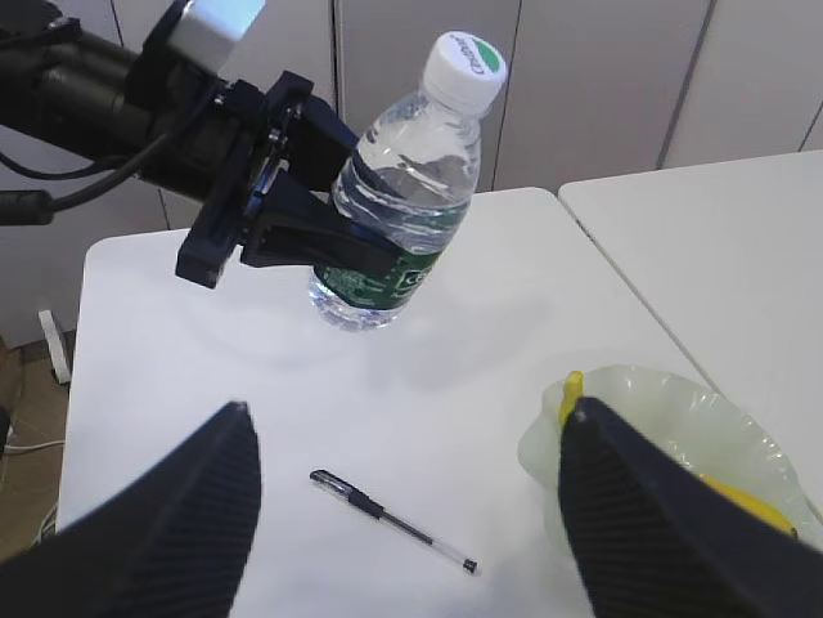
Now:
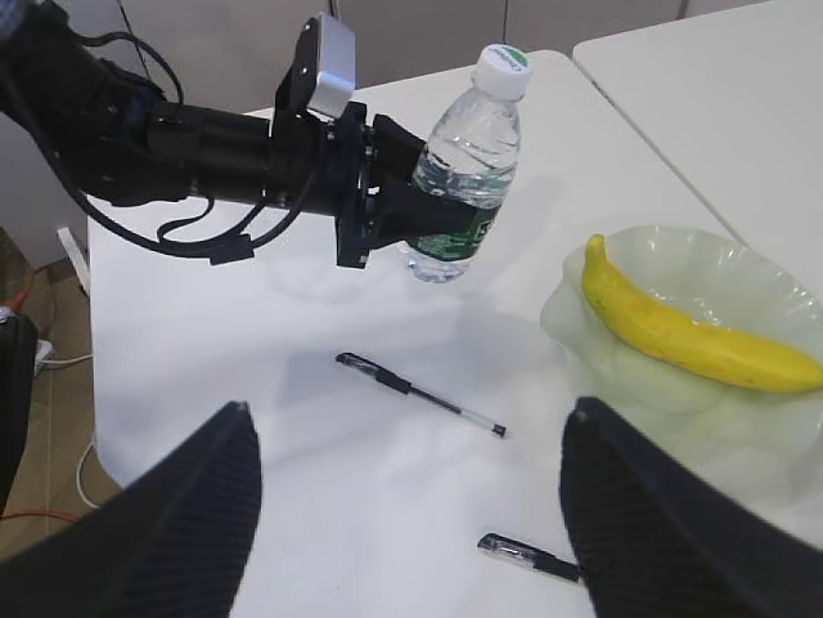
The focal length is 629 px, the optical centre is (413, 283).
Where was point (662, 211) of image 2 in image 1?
[638, 350]
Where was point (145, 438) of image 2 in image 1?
hidden
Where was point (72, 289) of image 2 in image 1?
[44, 372]
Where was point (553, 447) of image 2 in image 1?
[525, 588]
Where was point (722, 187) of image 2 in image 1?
[695, 331]
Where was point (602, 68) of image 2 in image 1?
[585, 209]
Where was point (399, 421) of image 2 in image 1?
[369, 548]
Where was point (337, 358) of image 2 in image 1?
[311, 475]
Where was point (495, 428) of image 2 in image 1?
[466, 563]
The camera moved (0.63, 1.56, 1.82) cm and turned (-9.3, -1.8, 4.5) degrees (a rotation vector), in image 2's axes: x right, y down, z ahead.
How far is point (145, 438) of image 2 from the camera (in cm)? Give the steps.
Same point in image 1: hidden, so can't triangulate
Estimated depth ≈ 50.3 cm
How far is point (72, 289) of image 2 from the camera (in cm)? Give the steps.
Same point in image 1: (44, 372)
Lens distortion: small
With the camera's turn undone = (44, 372) rotated by (9.3, 1.8, -4.5) degrees = (79, 296)
Disparity in x = 79 - 72 = 7 px, too small to triangulate
Estimated depth ≈ 158.0 cm
